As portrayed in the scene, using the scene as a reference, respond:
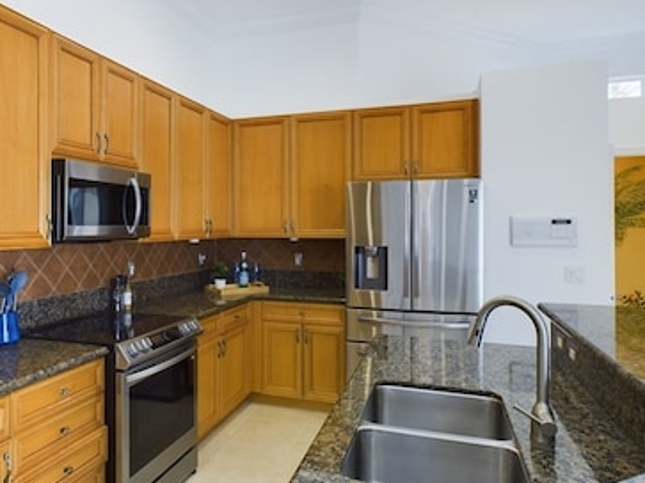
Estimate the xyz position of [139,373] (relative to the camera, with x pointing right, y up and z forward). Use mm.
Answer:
(-865, -614, 2174)

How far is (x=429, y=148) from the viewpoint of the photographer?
3741 mm

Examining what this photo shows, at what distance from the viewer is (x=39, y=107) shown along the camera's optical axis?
1964mm

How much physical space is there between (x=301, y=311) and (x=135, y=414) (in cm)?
174

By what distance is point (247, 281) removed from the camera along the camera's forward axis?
4.14 m

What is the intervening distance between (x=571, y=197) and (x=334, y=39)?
7.14 ft

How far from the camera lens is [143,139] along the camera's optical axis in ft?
9.03

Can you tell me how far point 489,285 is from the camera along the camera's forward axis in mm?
3609

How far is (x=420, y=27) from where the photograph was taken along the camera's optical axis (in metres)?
4.17

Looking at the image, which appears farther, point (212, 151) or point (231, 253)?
point (231, 253)

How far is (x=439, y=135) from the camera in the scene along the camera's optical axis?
12.2 ft

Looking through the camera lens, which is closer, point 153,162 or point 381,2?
point 153,162

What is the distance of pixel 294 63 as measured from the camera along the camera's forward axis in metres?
4.14

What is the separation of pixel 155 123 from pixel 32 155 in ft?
3.47

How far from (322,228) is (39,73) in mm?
2421

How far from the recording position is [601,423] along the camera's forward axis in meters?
1.48

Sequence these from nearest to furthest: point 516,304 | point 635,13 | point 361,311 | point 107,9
point 516,304 → point 107,9 → point 361,311 → point 635,13

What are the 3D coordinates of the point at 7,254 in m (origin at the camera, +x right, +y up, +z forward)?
(-1.59, -0.07, 2.21)

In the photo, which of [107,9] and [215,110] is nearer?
[107,9]

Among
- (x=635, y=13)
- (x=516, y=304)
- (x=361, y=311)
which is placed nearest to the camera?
(x=516, y=304)

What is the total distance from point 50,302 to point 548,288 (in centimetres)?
317

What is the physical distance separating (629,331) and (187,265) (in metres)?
3.03

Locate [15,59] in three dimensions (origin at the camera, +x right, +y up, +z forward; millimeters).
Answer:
(-1324, 785, 1834)
